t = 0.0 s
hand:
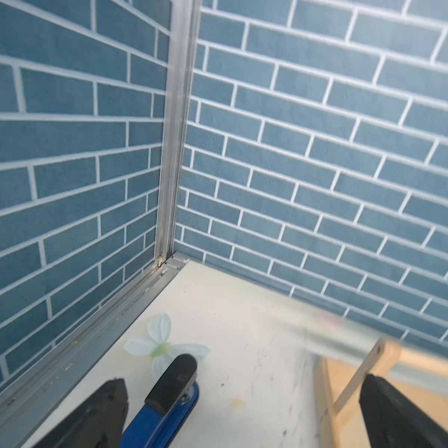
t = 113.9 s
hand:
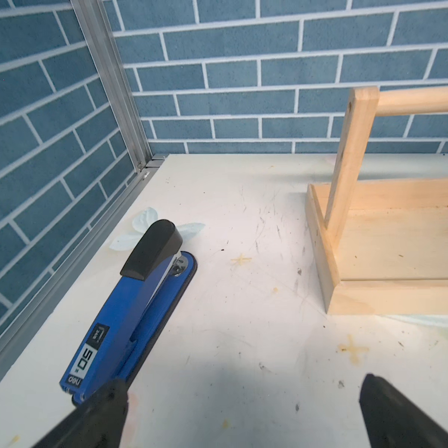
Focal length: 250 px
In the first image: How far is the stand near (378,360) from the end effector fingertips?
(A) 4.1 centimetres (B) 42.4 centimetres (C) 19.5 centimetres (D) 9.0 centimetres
(C) 19.5 centimetres
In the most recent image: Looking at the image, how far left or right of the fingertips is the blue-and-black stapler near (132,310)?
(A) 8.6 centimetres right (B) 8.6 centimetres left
(B) 8.6 centimetres left
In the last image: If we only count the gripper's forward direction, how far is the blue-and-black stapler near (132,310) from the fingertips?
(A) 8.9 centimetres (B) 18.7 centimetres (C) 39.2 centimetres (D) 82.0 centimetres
(A) 8.9 centimetres
